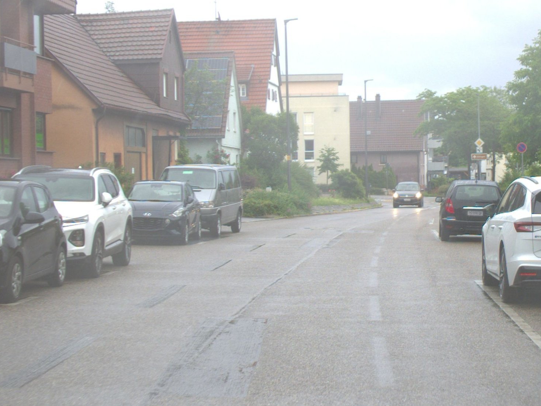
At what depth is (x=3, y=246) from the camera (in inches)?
593

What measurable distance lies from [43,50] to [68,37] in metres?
11.0

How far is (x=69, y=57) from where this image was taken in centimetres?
4336

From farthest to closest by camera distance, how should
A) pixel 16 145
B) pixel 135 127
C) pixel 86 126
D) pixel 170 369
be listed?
pixel 135 127 > pixel 86 126 > pixel 16 145 > pixel 170 369

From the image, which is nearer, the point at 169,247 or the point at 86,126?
the point at 169,247

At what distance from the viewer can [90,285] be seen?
61.2 ft

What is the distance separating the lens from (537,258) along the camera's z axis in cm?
1513

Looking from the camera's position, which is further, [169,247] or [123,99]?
[123,99]

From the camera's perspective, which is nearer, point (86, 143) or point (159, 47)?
point (86, 143)

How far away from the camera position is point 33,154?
116ft

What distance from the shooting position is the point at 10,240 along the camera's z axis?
15.2 meters

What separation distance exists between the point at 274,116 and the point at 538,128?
2075 centimetres

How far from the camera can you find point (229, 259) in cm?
2447

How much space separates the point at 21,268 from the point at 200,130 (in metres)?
43.2

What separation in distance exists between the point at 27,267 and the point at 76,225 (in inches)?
126

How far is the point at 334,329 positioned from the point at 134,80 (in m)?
39.2

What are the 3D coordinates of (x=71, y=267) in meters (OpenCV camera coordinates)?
(-2.78, 0.90, 17.71)

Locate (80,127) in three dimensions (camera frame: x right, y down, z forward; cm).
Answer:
(-645, -255, 4308)

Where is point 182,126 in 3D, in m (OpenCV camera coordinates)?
(-3.90, -3.38, 56.30)

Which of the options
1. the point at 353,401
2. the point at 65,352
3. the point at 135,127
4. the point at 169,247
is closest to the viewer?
the point at 353,401

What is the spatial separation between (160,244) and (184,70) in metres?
28.1

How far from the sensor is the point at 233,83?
6087 centimetres

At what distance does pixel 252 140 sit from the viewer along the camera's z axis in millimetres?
75516
